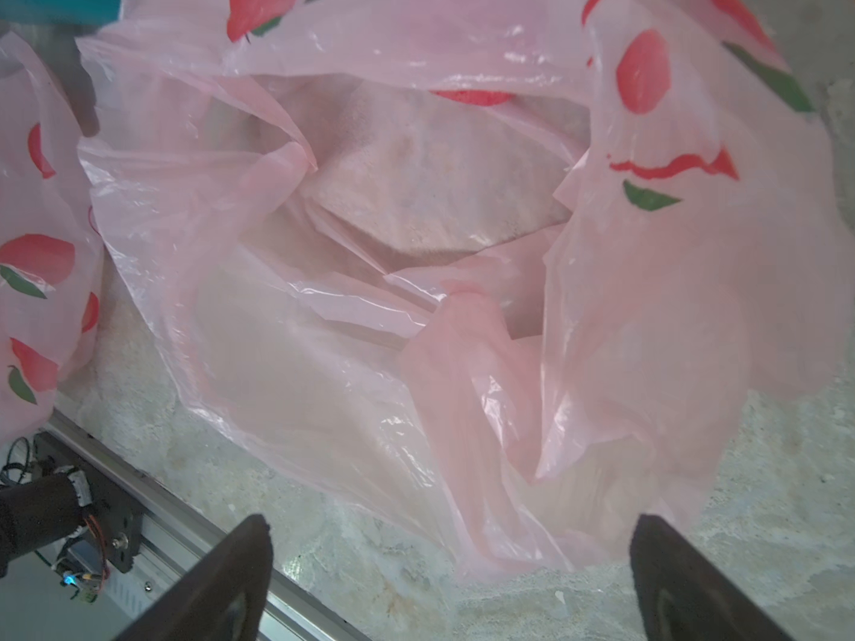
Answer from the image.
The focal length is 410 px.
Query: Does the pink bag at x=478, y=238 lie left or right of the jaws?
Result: right
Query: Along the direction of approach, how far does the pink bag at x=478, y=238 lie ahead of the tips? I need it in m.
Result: 0.173
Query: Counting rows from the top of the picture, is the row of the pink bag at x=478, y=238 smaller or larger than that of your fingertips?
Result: smaller
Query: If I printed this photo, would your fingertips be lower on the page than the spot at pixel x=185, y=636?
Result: no
